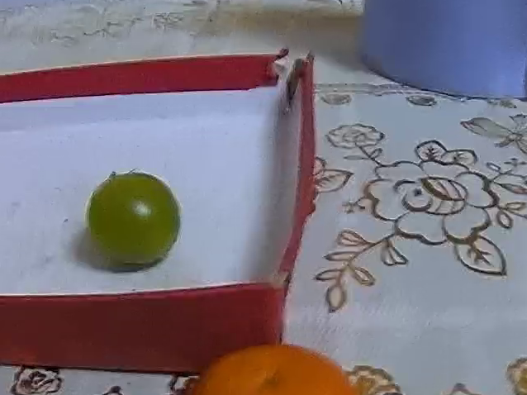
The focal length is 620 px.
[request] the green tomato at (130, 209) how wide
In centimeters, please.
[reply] around 3.4 cm
